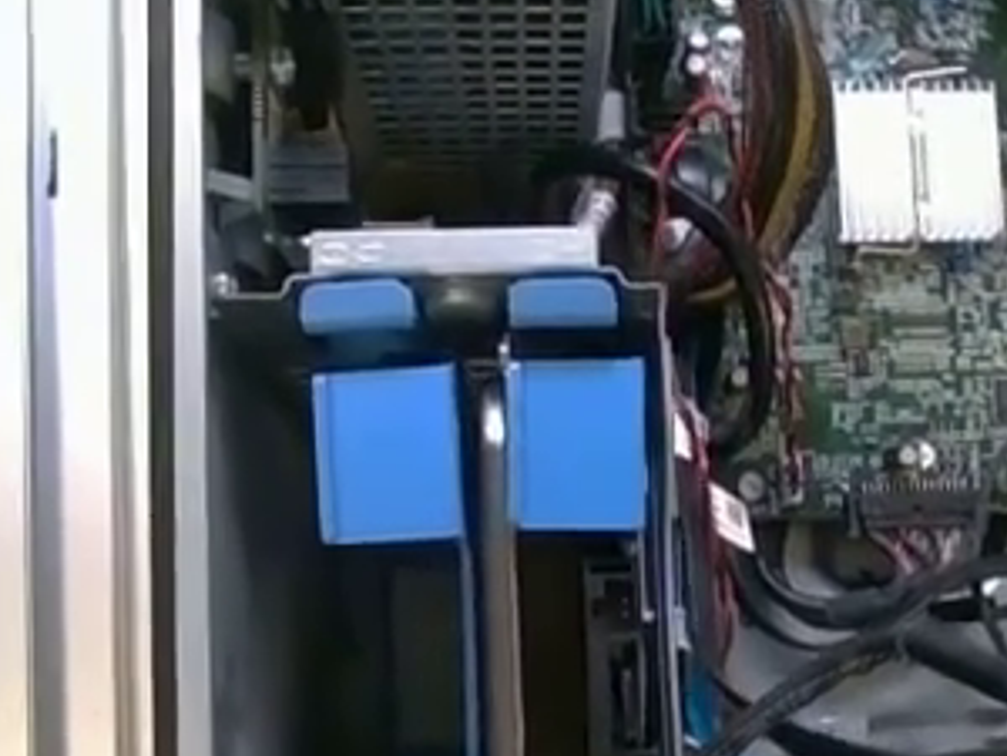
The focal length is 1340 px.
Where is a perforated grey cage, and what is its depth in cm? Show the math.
Pixel: (471, 5)
Endpoints: (345, 41), (610, 37)
Size in pixels = √((610 - 345)² + (41 - 37)²) = 265 px
Actual size ≈ 5.0 cm
Distance = focal length × actual size / size in pixels = 1340 × 5.0 / 265 = 25.3 cm
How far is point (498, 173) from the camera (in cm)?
31.7
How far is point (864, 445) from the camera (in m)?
0.347
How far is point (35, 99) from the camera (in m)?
0.358
